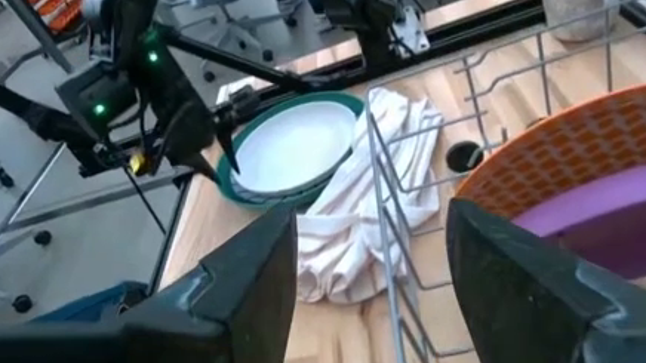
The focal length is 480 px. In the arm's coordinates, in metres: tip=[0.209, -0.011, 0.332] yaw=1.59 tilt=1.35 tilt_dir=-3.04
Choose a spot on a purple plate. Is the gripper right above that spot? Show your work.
Purple plate: pixel (611, 220)
Where the gripper would land: below the picture
Error right in the picture ≈ 0.096 m
Error up in the picture ≈ 0.098 m
Picture right, in the arm's axes = (cos(yaw), sin(yaw)) = (cos(1.59), sin(1.59)) = (-0.019, 1.000)
Picture up, in the arm's axes = (-sin(yaw), cos(yaw)) = (-1.000, -0.019)
Move = error right × picture right + error up × picture up = 0.096 × (-0.019, 1.000) + 0.098 × (-1.000, -0.019) = (-0.100, 0.094) m
Target = tip + move = (0.209, -0.011) + (-0.100, 0.094) = (0.109, 0.083) m
Length of the move = √((-0.100)² + 0.094²) = 0.137 m
Lined up (within 0.02 m)? 0.137 ≥ 0.02, so no
